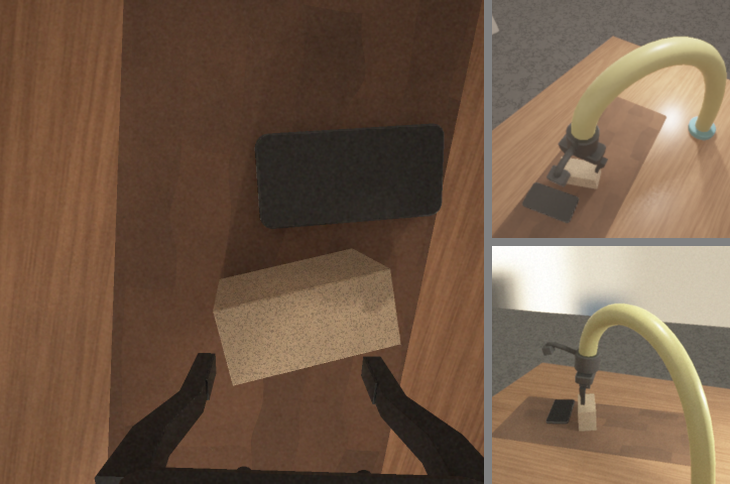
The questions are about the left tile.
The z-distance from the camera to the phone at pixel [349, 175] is 9.1 inches.
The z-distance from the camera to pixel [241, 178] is 9.5 inches.
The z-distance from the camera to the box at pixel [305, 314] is 7.5 inches.
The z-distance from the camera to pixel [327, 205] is 9.3 inches.
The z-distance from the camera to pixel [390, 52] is 8.8 inches.
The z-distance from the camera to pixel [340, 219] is 9.4 inches.
